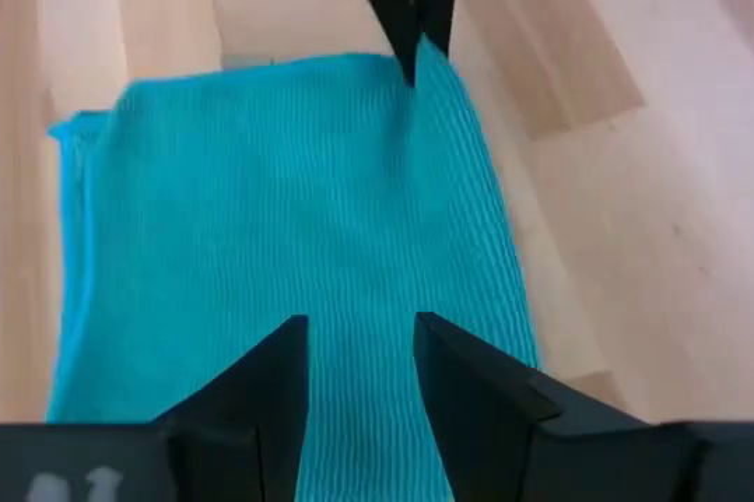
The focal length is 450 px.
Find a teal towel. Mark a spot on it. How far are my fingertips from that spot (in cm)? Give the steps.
Where the fingertips would meet: at (359, 334), depth ≈ 11.0 cm
Teal towel: at (280, 192), depth ≈ 14.3 cm
Ahead = object depth − fingertip depth = 14.3 − 11.0 = 3.3 cm
Right of the fingertips ≈ -2.2 cm
Down from the fingertips ≈ -3.9 cm
Distance = √(ahead² + right² + down²) = √(3.3² + (-2.2)² + (-3.9)²) = 5.6 cm
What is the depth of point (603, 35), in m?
0.143
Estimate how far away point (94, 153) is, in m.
0.165
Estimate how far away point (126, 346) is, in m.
0.140
